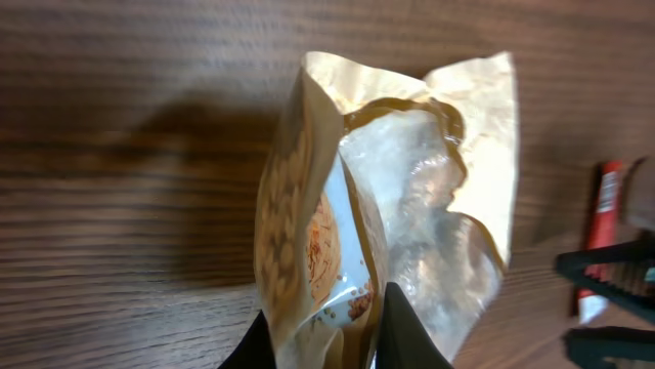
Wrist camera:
How far is the spot at pixel (255, 77) from where the picture was taken?
Answer: 13.7 cm
How far is the spot at pixel (180, 156) from me, looking through this camera?
Answer: 13.0 cm
Estimate, in the real 3D scene, the distance from the spot at pixel (255, 77) to the spot at pixel (455, 68).
Answer: 11.2 cm
How far is the spot at pixel (455, 68) from me, looking through this camera?
Answer: 18.2 cm
Does the spot at pixel (3, 213) appear deeper in the image than the spot at pixel (145, 264)? Write 1 for yes and 0 for no.
Answer: 0
Would you say the spot at pixel (181, 84) lies more than 20 cm from where the camera is? Write 1 for yes and 0 for no.
Answer: 0
Does the spot at pixel (149, 182) fall at a range of less than 5.7 cm from the camera? Write 1 for yes and 0 for no.
Answer: 0
